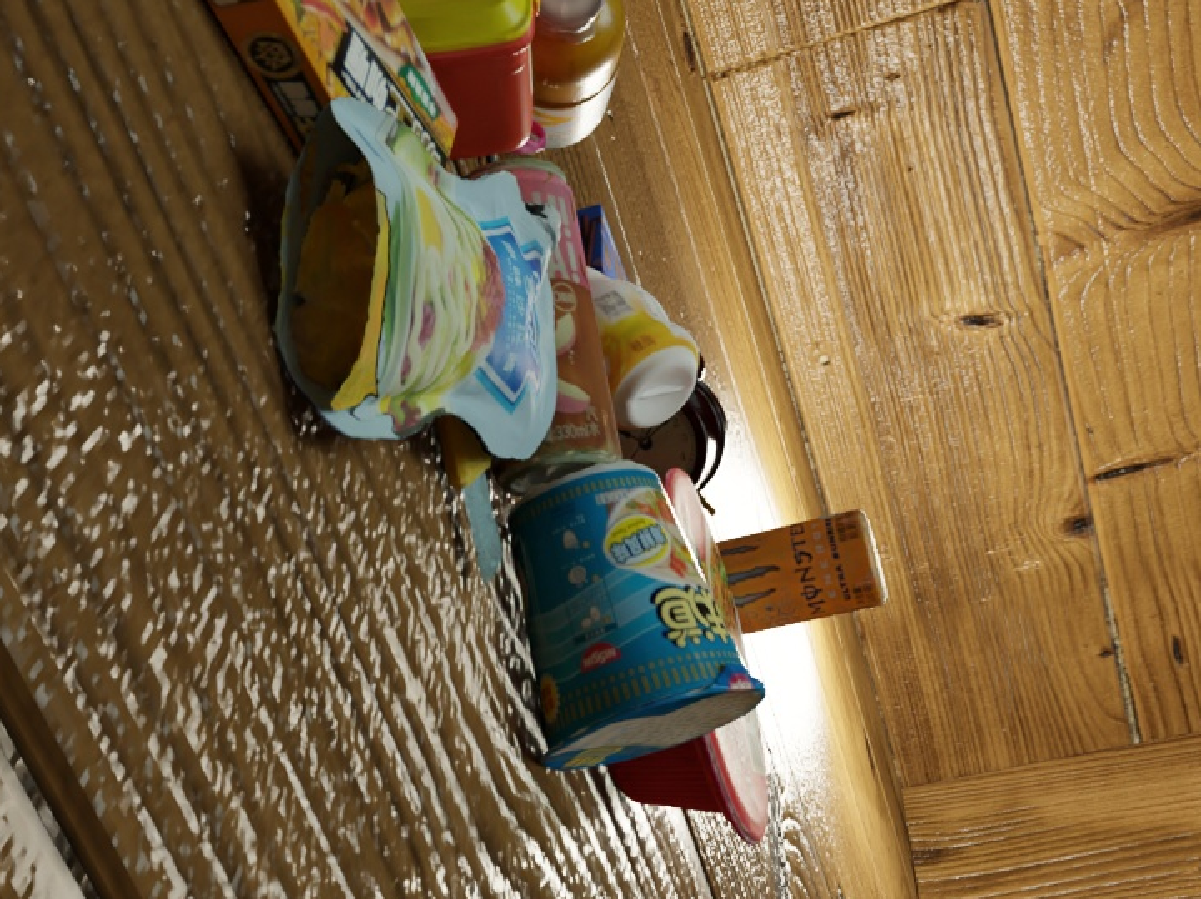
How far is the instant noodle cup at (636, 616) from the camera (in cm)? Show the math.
Opposite edges: (545, 488), (671, 747)
Actual span ≈ 12.4 cm
Span in the image = √((671 − 545)² + (747 − 488)²) = 288 px
Focal length ≈ 1530 px
Distance = focal length × actual span / span in the image = 1530 × 12.4 / 288 = 65.9 cm
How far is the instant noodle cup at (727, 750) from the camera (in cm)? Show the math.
Opposite edges: (692, 481), (633, 801)
Actual span ≈ 16.7 cm
Span in the image = √((692 − 633)² + (801 − 481)²) = 325 px
Distance = focal length × actual span / span in the image = 1530 × 16.7 / 325 = 78.6 cm
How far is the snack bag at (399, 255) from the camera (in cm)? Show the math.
Opposite edges: (363, 101), (363, 440)
Actual span ≈ 12.2 cm
Span in the image = 440 − 101 = 339 px
Distance = focal length × actual span / span in the image = 1530 × 12.2 / 339 = 55.1 cm
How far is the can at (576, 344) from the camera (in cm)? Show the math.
Opposite edges: (531, 157), (561, 478)
Actual span ≈ 14.6 cm
Span in the image = √((561 − 531)² + (478 − 157)²) = 322 px
Distance = focal length × actual span / span in the image = 1530 × 14.6 / 322 = 69.4 cm
